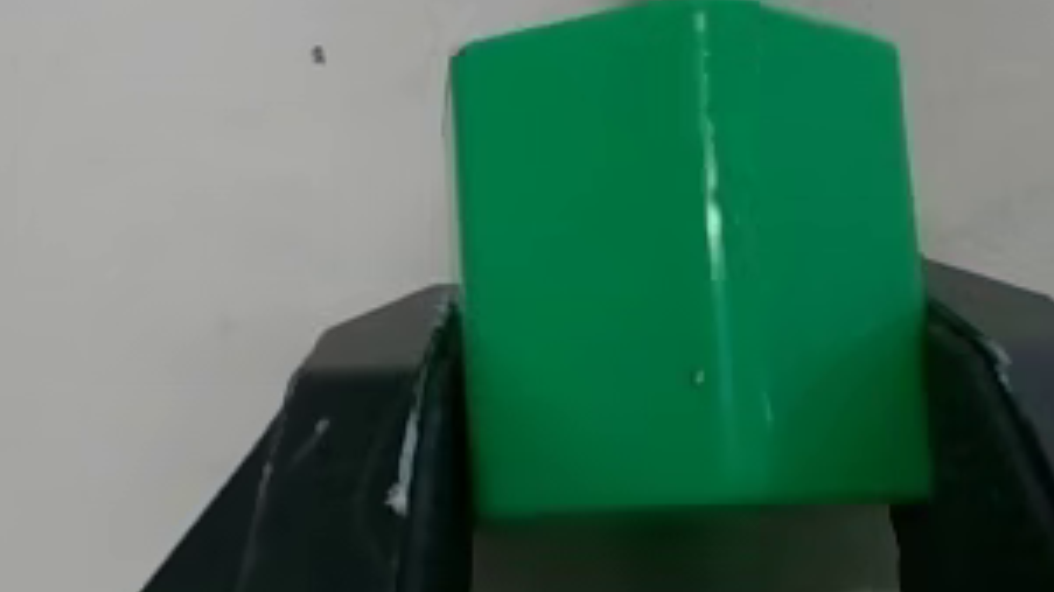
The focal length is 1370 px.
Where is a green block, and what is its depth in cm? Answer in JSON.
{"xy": [688, 232], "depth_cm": 7.7}
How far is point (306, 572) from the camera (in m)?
0.065
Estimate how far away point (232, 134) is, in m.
0.110
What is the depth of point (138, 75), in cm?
11.4
